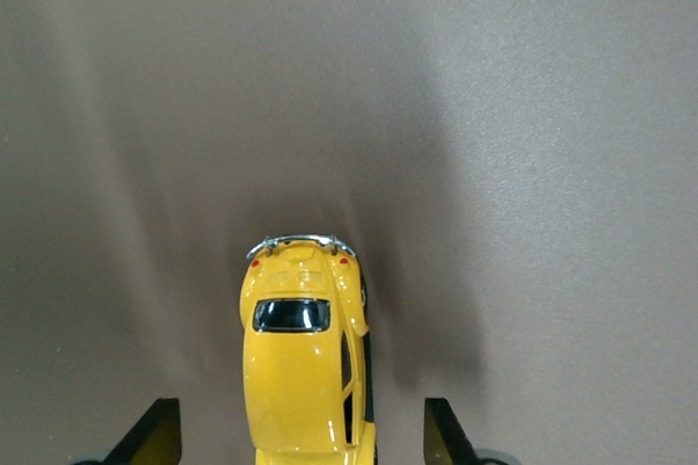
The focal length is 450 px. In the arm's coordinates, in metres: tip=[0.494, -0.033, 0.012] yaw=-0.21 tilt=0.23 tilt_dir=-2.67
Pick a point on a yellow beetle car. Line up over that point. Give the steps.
Yellow beetle car: pixel (305, 380)
Spot straight below the gripper: (302, 410)
Gap right in the image ≈ 0.005 m
Gap up in the image ≈ 0.020 m
Image right, in the arm's axes = (cos(yaw), sin(yaw)) = (cos(-0.21), sin(-0.21)) = (0.978, -0.208)
Image up, in the arm's axes = (-sin(yaw), cos(yaw)) = (0.208, 0.978)
Move = gap right * image right + gap up * image up = 0.005 * (0.978, -0.208) + 0.020 * (0.208, 0.978) = (0.009, 0.019) m
New position = tip + move = (0.494, -0.033) + (0.009, 0.019) = (0.503, -0.014) m
Length of the move = sqrt(0.009^2 + 0.019^2) = 0.021 m
Lined up already (within 0.02 m)? 0.021 >= 0.02, so no
